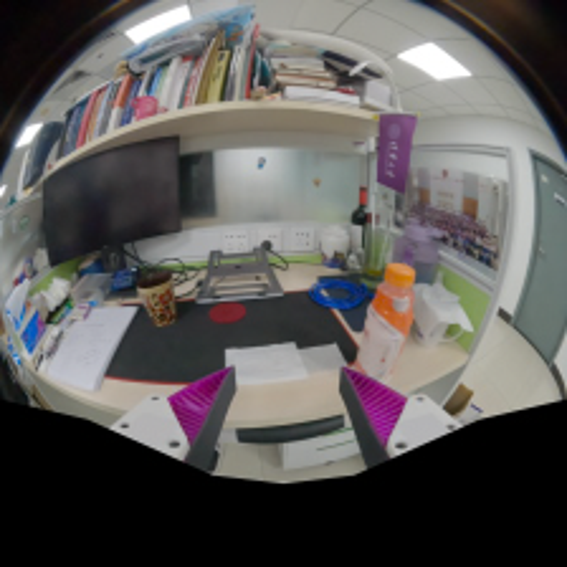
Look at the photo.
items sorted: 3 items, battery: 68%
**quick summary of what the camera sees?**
A cluttered office desk with a monitor, a patterned cup, a laptop stand, papers and a drink bottle, under a shelf full of books.

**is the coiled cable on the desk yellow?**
No, the coiled cable is blue.

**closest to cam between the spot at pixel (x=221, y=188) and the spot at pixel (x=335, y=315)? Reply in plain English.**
Closer: the spot at pixel (x=335, y=315)

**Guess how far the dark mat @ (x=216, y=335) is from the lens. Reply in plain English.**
Estimated at 42.7 cm.

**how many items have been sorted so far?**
3 items

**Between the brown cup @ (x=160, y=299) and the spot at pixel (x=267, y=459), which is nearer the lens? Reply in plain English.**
the brown cup @ (x=160, y=299)

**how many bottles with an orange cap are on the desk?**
Just one

